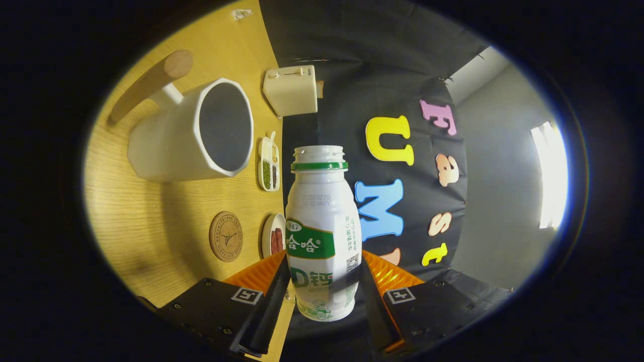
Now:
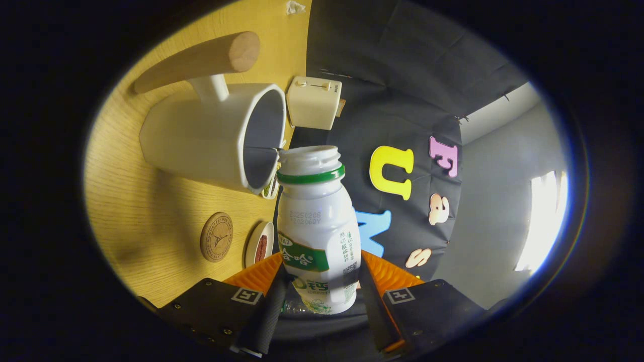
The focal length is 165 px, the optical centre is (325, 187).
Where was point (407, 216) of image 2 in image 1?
[417, 182]
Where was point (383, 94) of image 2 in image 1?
[361, 68]
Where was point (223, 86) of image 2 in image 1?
[176, 92]
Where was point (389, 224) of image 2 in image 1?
[402, 193]
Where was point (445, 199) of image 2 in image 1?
[451, 158]
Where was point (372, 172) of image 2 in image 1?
[369, 144]
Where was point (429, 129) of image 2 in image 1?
[417, 93]
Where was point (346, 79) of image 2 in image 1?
[322, 62]
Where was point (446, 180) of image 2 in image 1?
[447, 139]
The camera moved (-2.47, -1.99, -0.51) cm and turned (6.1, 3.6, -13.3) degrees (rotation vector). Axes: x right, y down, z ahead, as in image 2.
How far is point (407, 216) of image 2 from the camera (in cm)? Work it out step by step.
In image 1: (417, 182)
Lens distortion: too large to triangulate
Depth by eye ≈ 98.0 cm
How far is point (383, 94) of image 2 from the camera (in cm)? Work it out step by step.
In image 1: (361, 68)
Lens distortion: too large to triangulate
Depth by eye ≈ 106.0 cm
